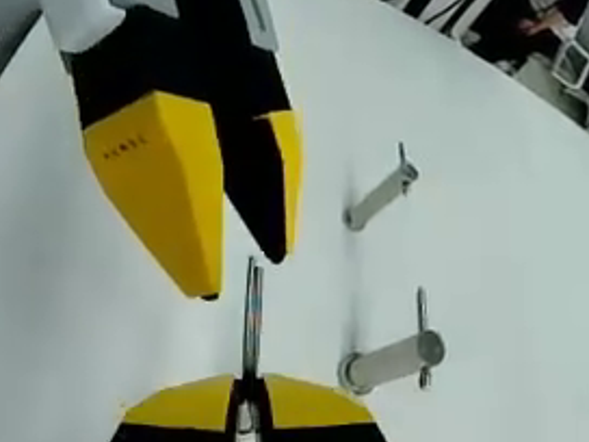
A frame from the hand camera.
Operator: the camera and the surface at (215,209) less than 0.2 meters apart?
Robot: yes
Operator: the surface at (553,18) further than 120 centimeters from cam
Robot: yes
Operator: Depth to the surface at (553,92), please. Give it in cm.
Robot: ~294.8 centimeters
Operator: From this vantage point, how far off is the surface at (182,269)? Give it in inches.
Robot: ~4.1 inches
